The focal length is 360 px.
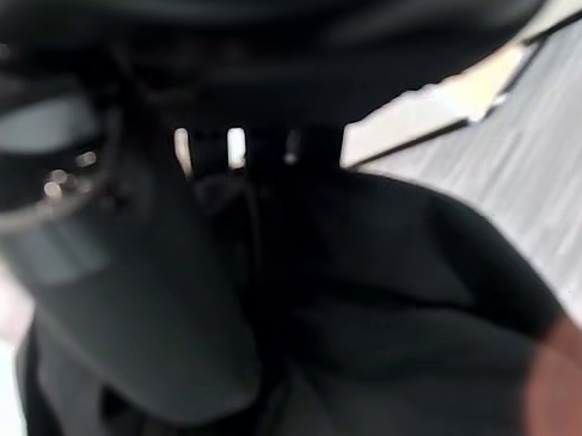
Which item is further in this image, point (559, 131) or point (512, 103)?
point (512, 103)

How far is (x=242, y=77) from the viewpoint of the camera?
67 mm

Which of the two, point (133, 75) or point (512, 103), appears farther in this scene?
point (512, 103)

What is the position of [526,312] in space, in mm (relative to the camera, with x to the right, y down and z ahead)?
(67, 27, 111)

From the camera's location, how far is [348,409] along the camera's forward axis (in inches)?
2.71

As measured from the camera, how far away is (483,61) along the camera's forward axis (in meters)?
0.08

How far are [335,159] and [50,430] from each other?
0.10m

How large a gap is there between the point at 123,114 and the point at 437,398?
0.08 meters

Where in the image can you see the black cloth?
(396, 364)

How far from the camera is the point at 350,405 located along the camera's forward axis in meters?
0.07

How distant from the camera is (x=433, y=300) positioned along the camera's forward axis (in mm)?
81

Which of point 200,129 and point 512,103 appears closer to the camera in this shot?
point 200,129

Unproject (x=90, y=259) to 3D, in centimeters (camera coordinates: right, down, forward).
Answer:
(-3.4, 0.7, 5.9)

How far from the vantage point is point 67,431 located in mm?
77

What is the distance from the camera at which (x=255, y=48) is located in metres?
0.06

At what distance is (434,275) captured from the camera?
0.09 metres

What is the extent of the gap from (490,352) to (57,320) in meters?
0.09

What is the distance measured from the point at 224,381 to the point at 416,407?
37 mm
